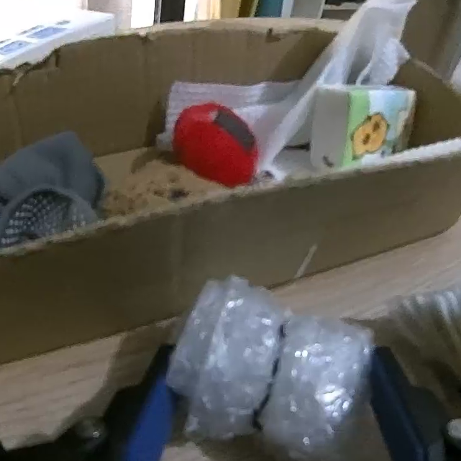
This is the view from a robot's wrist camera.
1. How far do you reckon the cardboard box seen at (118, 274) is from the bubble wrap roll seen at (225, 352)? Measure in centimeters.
3.6 centimeters
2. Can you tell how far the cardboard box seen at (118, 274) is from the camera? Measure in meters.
0.099 meters
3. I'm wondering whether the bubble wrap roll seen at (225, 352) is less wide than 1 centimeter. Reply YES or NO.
NO
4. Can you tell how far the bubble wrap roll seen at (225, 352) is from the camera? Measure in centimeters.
9.7 centimeters
